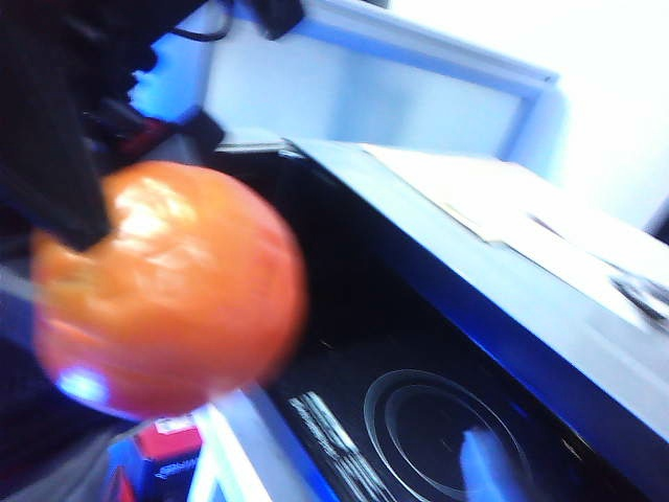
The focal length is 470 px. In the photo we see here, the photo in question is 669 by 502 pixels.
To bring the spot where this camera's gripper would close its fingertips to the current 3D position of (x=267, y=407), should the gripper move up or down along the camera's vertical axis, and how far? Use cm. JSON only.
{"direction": "down", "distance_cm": 10.4}

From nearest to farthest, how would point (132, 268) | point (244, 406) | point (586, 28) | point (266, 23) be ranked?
point (132, 268), point (266, 23), point (244, 406), point (586, 28)

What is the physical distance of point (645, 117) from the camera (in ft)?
2.325

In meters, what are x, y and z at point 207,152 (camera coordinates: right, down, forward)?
(-0.061, -0.044, 0.217)

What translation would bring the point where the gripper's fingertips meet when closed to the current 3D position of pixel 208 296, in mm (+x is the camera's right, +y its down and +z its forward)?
(-24, -25, 25)

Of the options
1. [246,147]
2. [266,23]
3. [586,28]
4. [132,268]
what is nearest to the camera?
[132,268]

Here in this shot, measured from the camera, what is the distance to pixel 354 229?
0.320 meters

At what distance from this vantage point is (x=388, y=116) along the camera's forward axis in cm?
64.6

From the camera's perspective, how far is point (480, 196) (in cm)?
37.8

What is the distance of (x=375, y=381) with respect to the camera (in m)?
0.486

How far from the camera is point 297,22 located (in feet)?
0.644

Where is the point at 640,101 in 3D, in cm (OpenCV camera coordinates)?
(44.8, -22.0, 71.2)

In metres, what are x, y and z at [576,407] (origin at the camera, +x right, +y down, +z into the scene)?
(0.108, 0.073, 0.219)

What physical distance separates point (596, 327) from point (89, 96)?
0.264m

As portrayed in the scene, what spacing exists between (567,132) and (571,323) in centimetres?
65.6

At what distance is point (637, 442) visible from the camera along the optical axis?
20.1cm

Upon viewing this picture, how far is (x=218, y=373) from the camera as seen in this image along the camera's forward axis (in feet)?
0.414

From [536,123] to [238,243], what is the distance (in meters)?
0.802

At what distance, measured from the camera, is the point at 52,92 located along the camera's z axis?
0.395ft

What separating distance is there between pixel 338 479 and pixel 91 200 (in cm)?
33.0

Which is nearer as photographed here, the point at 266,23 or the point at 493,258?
the point at 266,23

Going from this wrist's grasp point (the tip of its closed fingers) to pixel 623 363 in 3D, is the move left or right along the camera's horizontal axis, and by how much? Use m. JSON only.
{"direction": "right", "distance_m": 0.145}

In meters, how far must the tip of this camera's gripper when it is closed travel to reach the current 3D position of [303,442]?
0.326

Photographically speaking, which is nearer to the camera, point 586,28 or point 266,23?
point 266,23

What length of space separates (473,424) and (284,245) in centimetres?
41.0

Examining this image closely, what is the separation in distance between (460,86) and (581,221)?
0.340 meters
